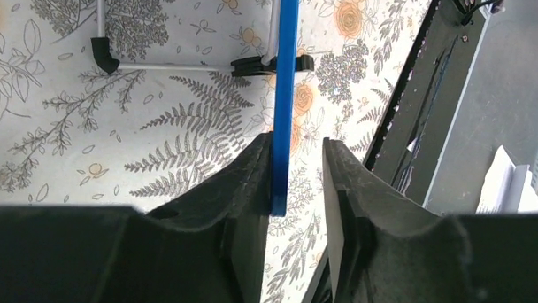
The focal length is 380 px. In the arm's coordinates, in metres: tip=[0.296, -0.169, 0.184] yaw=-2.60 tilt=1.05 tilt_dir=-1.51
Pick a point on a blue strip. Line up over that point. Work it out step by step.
Blue strip: at (280, 196)
Spot straight below the gripper: (157, 127)
Error right in the image ≈ -0.020 m, after correcting for the viewing angle (in raw pixels, the point is right of the landing spot)
Error up in the image ≈ -0.012 m
Image right, in the arm's axes = (cos(yaw), sin(yaw)) = (cos(-2.60), sin(-2.60)) = (-0.857, -0.516)
Image up, in the arm's axes = (-sin(yaw), cos(yaw)) = (0.516, -0.857)
Move = error right × image right + error up × image up = -0.020 × (-0.857, -0.516) + (-0.012) × (0.516, -0.857) = (0.011, 0.021) m
Target = tip + move = (0.296, -0.169) + (0.011, 0.021) = (0.307, -0.148) m
Length of the move = √(0.011² + 0.021²) = 0.024 m
Already lined up (within 0.02 m)? 0.024 ≥ 0.02, so no
